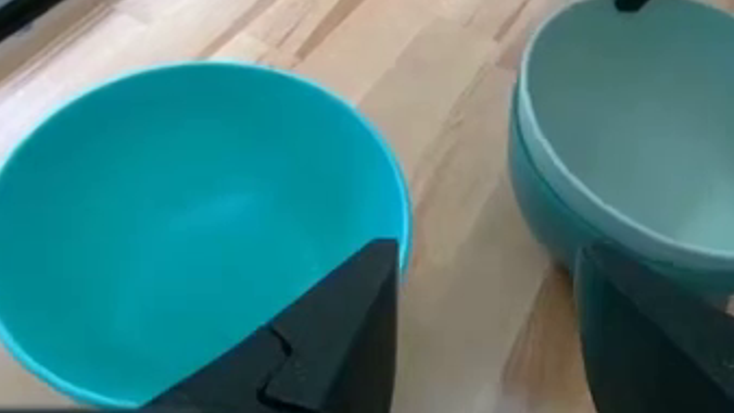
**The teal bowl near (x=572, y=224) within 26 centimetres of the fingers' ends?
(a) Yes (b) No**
(a) Yes

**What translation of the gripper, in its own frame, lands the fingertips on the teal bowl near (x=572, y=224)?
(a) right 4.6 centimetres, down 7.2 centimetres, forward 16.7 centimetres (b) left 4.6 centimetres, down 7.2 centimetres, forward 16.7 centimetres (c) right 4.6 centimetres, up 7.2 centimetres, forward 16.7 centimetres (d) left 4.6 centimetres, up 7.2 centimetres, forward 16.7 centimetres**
(a) right 4.6 centimetres, down 7.2 centimetres, forward 16.7 centimetres

